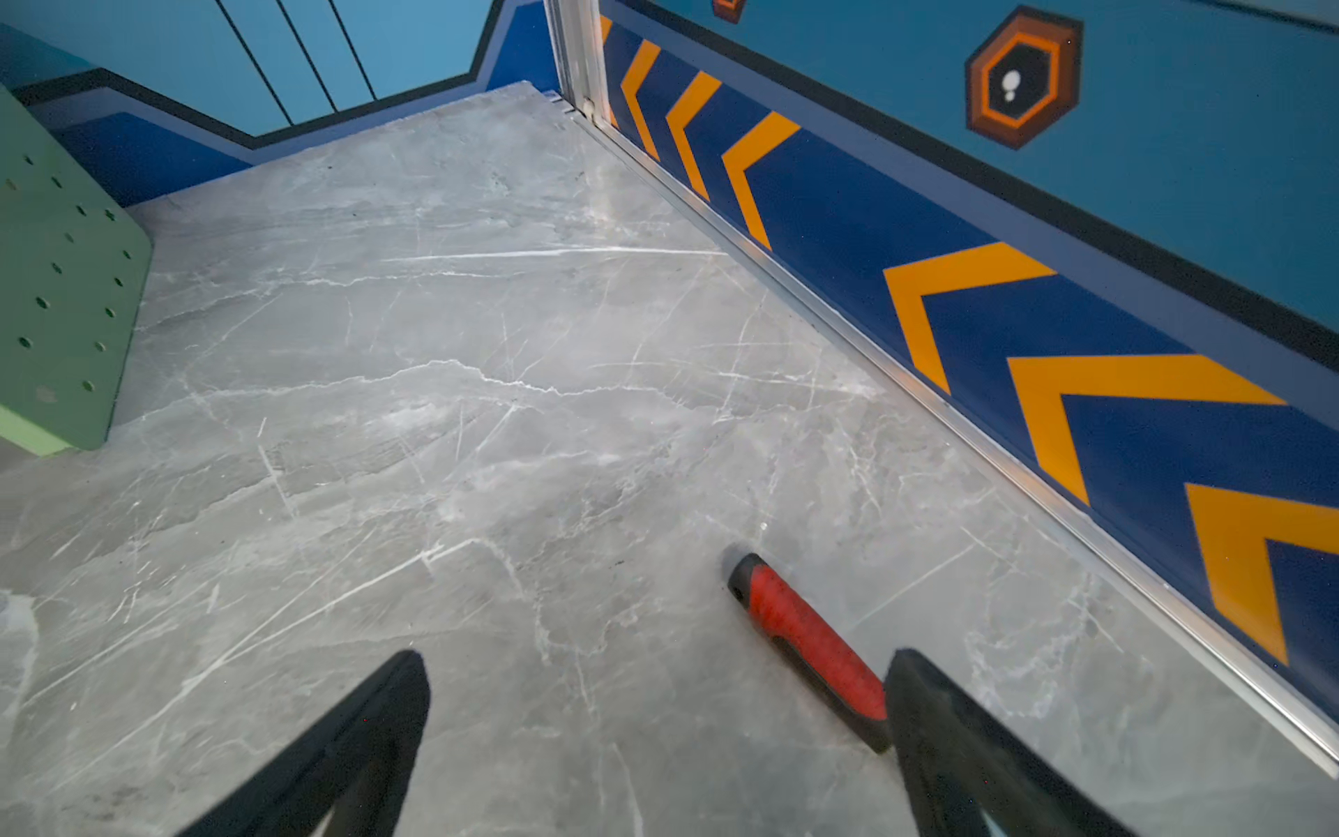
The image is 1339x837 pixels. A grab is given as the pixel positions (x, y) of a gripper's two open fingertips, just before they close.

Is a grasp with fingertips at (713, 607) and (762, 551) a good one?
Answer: Yes

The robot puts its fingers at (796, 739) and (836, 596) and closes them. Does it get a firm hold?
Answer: Yes

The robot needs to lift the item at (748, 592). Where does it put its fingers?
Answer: [[769, 693], [840, 610]]

